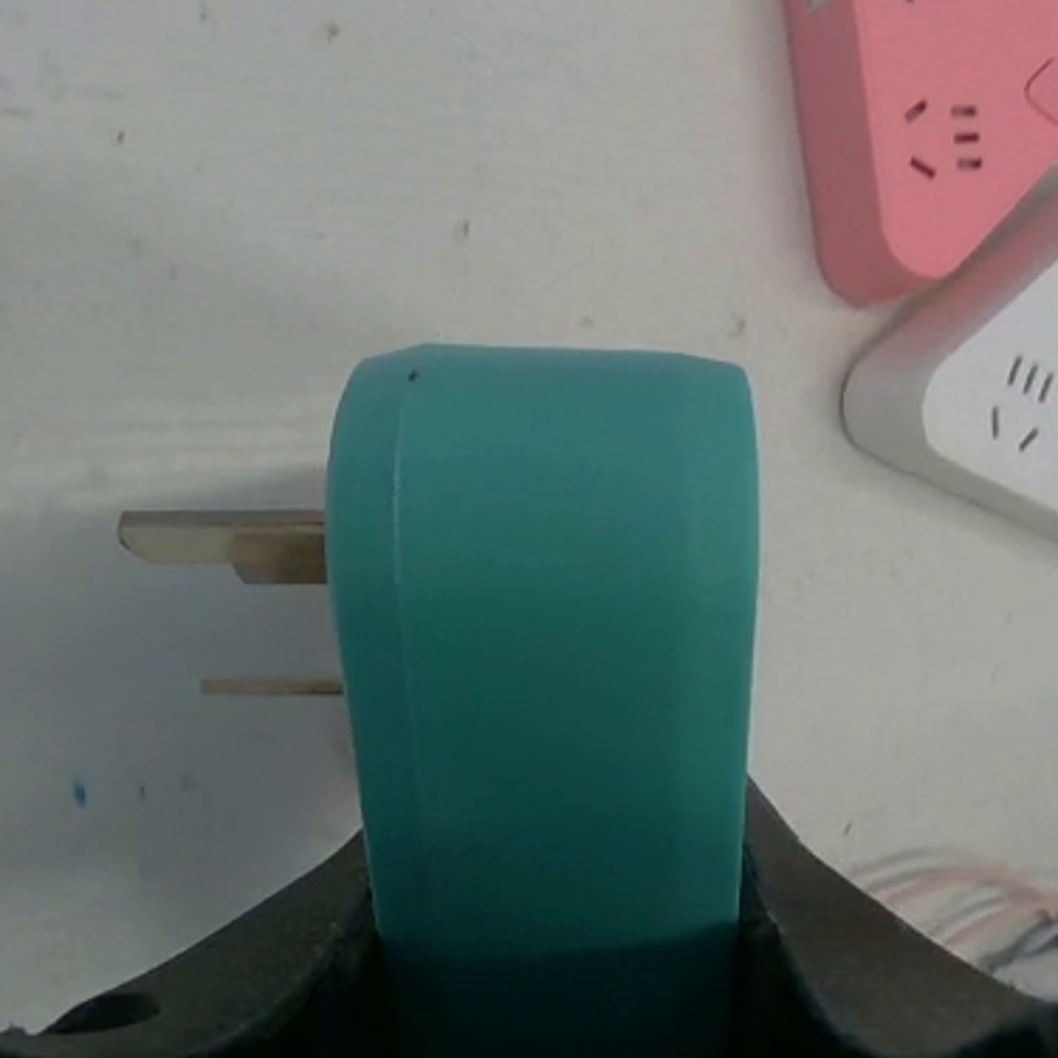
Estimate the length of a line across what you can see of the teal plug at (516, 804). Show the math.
Real span: about 3.1 cm
Edge pixels: (362, 804), (740, 804)
Span in pixels = 740 - 362 = 378 px
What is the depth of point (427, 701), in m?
0.085
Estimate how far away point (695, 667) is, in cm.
8.6
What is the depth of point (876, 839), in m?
0.302
